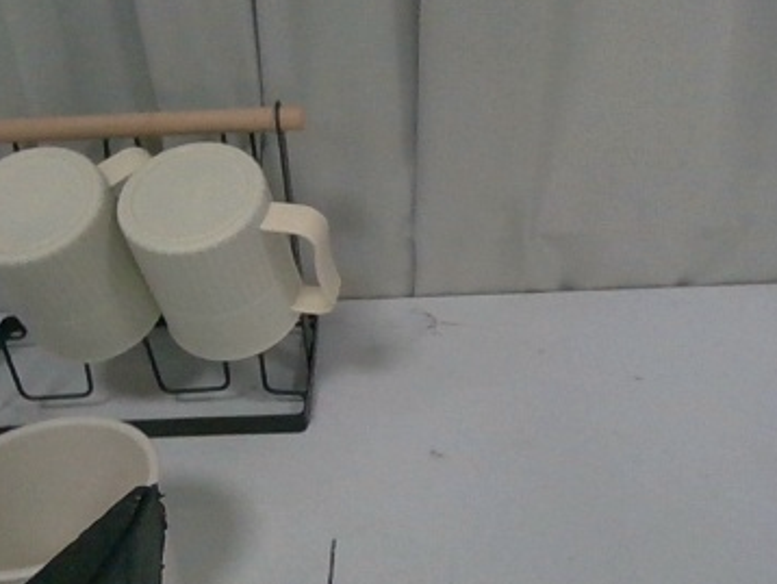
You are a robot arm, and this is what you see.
how far till the fingertips are even with the cup at pixel (205, 226) -> Estimated 0.298 metres.
With respect to the gripper, is the cup at pixel (205, 226) located on the left or on the right? -> For the cup at pixel (205, 226), it's left.
